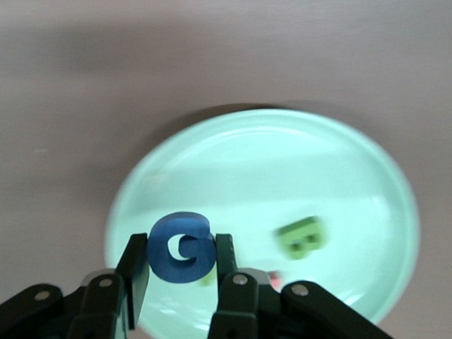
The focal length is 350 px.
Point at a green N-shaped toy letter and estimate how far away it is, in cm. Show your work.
Pixel: (301, 236)
Endpoints: (282, 246), (322, 231)
Size in pixels = √((322 - 282)² + (246 - 231)²) = 43 px
Real size ≈ 3.0 cm
Depth = focal length · real size / size in pixels = 350 · 3.0 / 43 = 24.4 cm
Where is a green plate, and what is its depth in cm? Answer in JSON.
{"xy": [275, 177], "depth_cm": 23.2}
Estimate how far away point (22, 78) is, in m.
0.220
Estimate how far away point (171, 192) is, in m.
0.234
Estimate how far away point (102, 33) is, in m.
0.212
